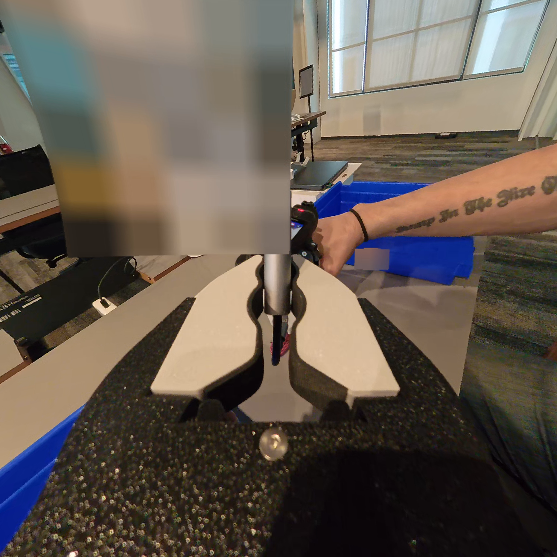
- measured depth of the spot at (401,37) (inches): 153
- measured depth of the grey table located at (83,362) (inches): 16
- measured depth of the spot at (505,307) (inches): 51
